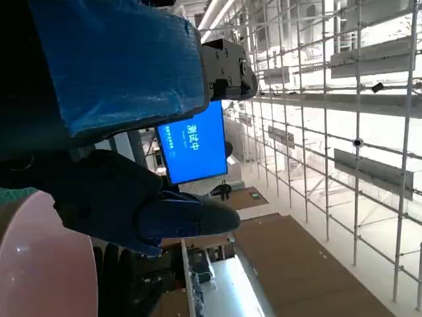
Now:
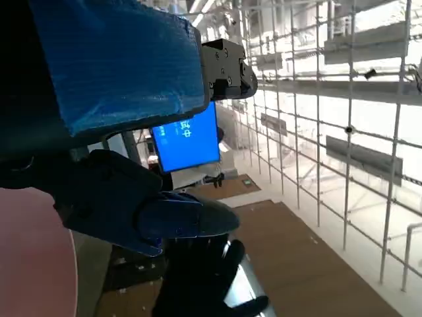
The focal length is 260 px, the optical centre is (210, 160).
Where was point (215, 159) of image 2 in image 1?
[222, 171]
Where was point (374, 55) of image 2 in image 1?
[381, 69]
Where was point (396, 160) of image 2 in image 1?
[406, 173]
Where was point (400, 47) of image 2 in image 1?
[407, 61]
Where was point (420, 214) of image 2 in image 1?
out of view
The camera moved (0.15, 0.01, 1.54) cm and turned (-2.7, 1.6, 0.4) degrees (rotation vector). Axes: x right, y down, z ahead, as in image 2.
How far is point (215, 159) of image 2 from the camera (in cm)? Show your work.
In image 1: (222, 171)
Lens distortion: small
Without the rotation = (222, 171) rotated by (2.7, -1.6, -0.4) degrees = (215, 159)
Disparity in x = 215 - 215 = 0 px, too small to triangulate
Estimated depth ≈ 154.0 cm
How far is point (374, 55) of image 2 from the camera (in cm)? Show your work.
In image 1: (381, 69)
Lens distortion: small
Without the rotation = (381, 69) rotated by (2.7, -1.6, -0.4) degrees = (373, 56)
Disparity in x = 373 - 374 = -1 px, too small to triangulate
Estimated depth ≈ 243.6 cm
